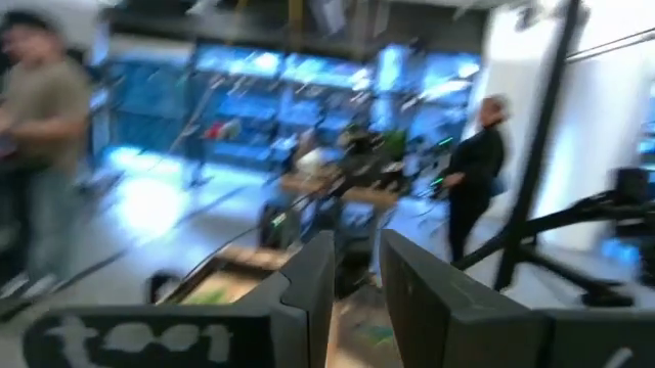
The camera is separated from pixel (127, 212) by 11.2 feet.
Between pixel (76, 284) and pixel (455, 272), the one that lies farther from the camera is pixel (76, 284).
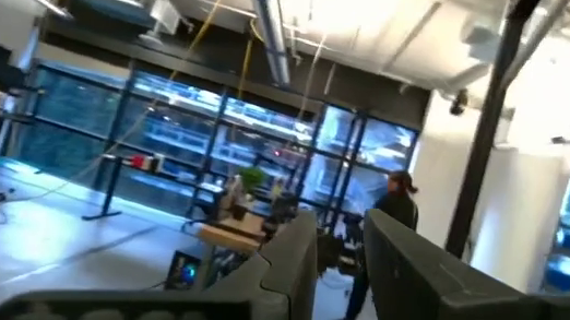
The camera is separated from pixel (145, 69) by 16.3 feet.
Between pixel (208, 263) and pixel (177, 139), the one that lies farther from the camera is pixel (177, 139).
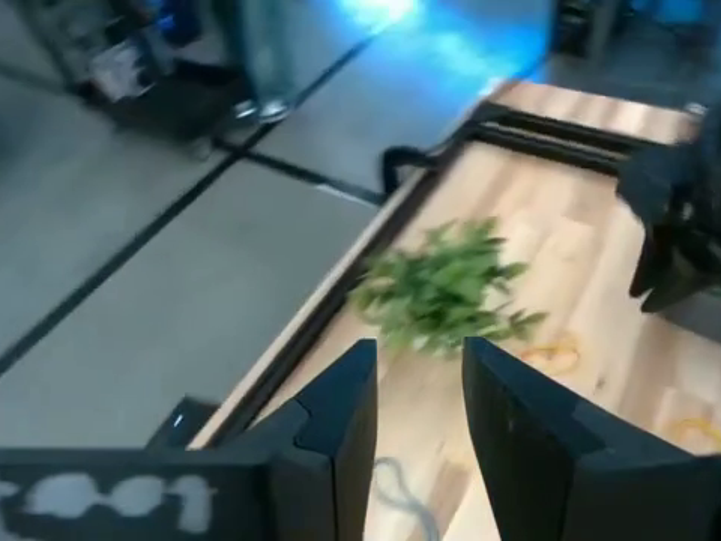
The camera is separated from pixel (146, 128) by 8.5 feet.
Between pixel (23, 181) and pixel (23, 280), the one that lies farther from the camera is pixel (23, 181).
